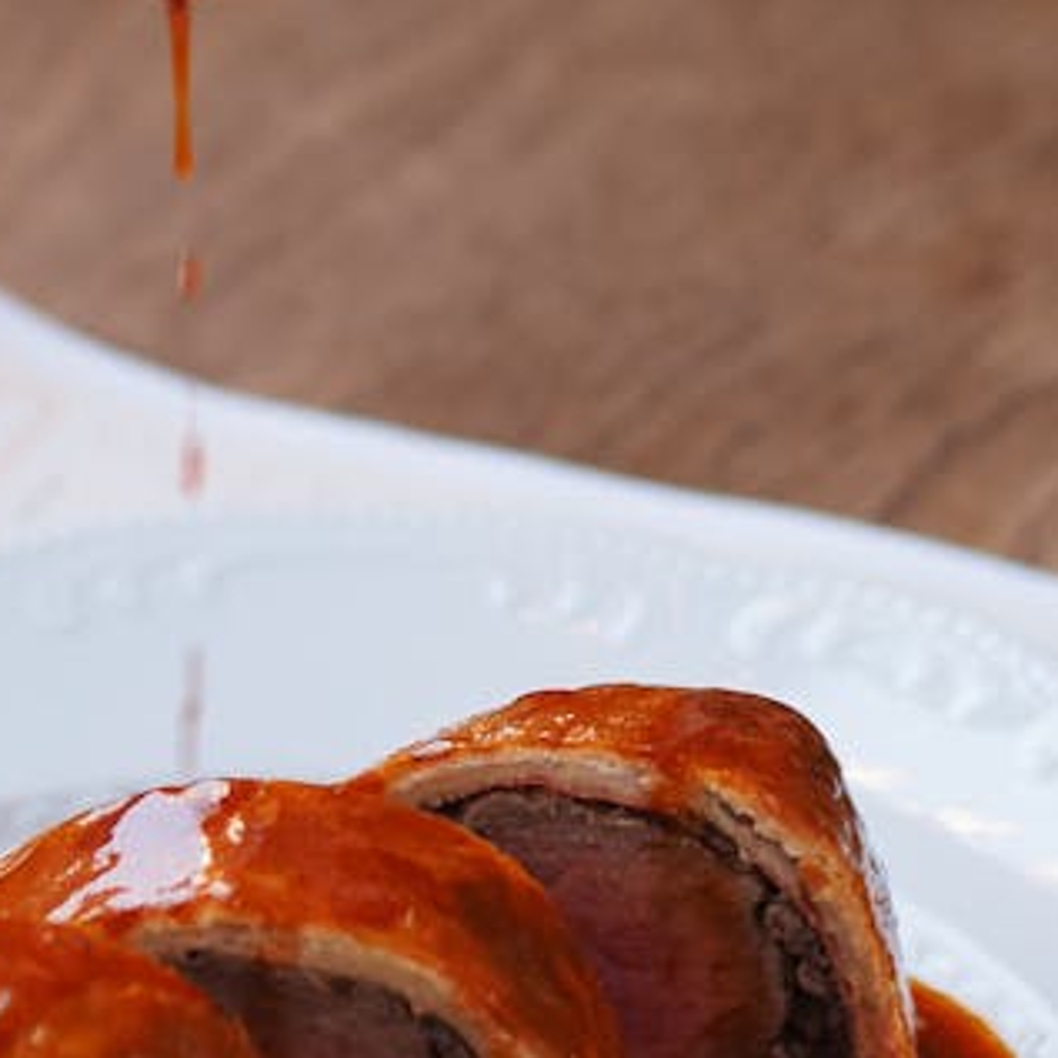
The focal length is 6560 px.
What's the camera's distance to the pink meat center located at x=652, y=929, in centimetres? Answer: 75.1 cm
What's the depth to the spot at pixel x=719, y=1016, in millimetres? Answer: 750 mm
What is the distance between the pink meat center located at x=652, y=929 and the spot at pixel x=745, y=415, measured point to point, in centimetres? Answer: 18.5 cm
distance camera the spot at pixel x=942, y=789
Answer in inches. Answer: 31.3 in
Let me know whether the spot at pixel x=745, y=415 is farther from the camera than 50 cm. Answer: yes
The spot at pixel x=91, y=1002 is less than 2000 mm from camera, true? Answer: yes
